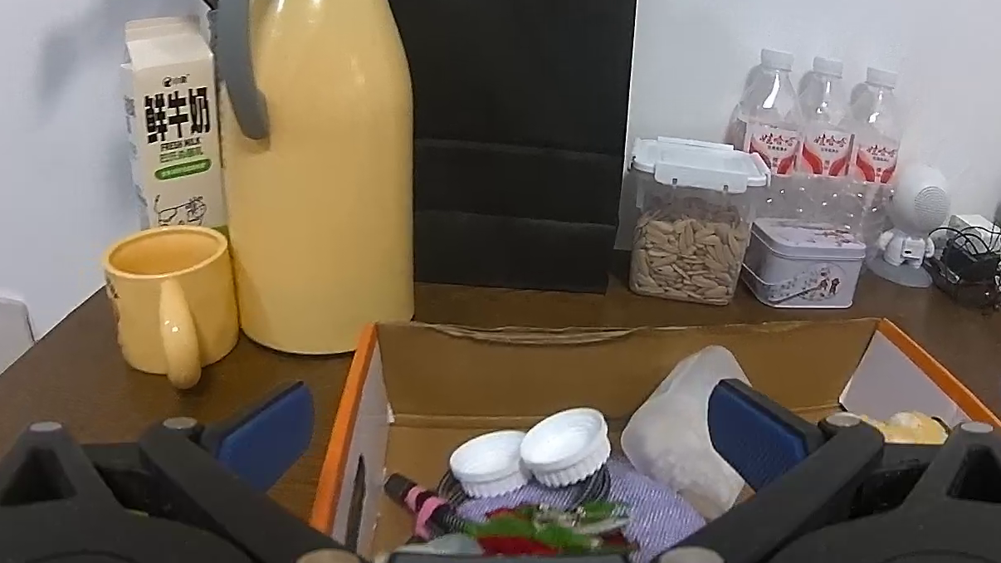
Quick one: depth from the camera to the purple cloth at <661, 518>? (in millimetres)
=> About 243 millimeters
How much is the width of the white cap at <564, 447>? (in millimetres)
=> About 39 millimeters
